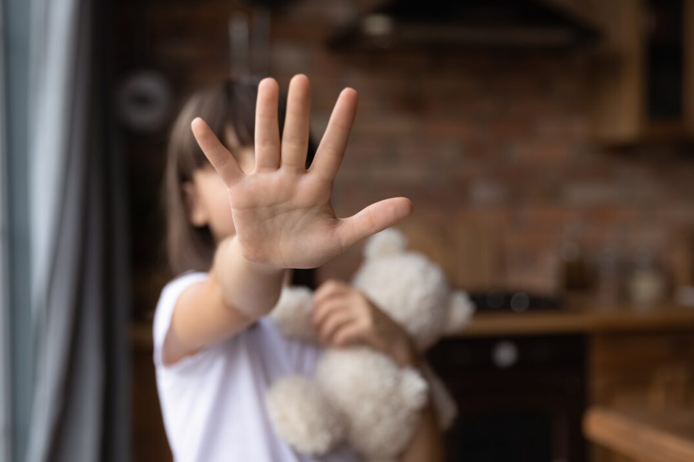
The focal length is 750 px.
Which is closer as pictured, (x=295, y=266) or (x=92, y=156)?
(x=295, y=266)

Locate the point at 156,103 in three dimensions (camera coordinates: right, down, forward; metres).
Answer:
(-0.63, -0.43, 2.49)

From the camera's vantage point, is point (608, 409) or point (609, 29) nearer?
point (608, 409)

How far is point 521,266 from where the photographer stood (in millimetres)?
2945

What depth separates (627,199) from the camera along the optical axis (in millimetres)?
3053

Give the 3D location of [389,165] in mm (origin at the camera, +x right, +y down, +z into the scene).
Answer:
(160, -244, 2811)

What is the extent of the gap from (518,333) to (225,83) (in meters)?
1.68

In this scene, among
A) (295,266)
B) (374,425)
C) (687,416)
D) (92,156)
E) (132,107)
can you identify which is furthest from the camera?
(132,107)

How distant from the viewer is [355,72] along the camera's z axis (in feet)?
9.10

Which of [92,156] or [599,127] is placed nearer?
[92,156]

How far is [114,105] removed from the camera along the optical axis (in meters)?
2.00

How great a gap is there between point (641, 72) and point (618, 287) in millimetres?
815

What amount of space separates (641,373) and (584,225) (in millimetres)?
723

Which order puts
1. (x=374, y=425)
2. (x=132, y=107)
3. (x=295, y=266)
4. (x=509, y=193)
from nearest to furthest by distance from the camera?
(x=295, y=266) < (x=374, y=425) < (x=132, y=107) < (x=509, y=193)

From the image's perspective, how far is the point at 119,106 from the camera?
2.47 m

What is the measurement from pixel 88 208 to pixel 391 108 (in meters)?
1.44

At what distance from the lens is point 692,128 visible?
9.22 feet

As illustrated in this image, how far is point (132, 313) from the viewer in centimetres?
235

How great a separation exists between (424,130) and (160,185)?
3.30 feet

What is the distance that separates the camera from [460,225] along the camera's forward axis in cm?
287

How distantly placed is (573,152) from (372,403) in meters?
2.40

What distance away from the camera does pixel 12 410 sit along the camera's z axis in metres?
1.78

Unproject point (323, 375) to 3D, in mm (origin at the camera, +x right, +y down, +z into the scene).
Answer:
(-27, 163, 846)
